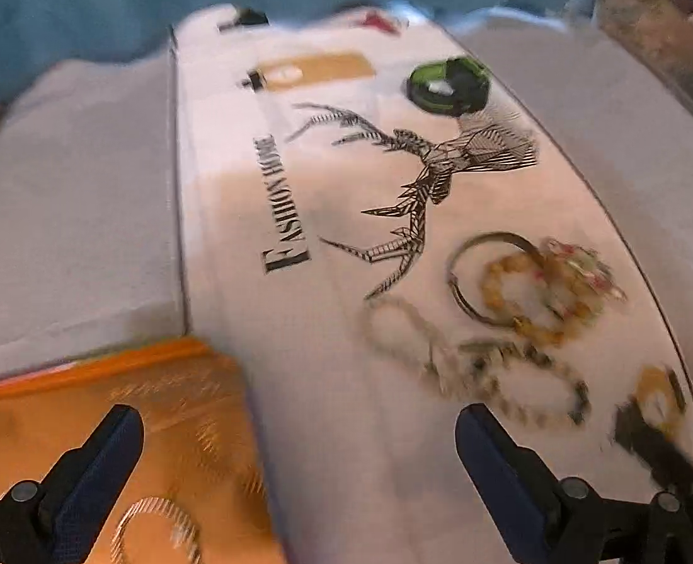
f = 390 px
In this image, the depth of the orange tray near x=34, y=429 is roughly 0.168 m.
The range from the camera to the point at x=152, y=263 is 0.227 m.
A string stretched from the point at x=217, y=294 to the orange tray near x=34, y=429 would measure 0.150 m.
The distance between the lens and the point at x=593, y=152 is 0.292 m.
Taking depth into account, the point at x=581, y=202 and the point at x=461, y=46 are 0.238 m apart.
By my estimate, the point at x=461, y=46 is 0.371 m from the camera.
Between the point at x=217, y=294 and the point at x=561, y=15, the one that comes first in depth is the point at x=217, y=294.
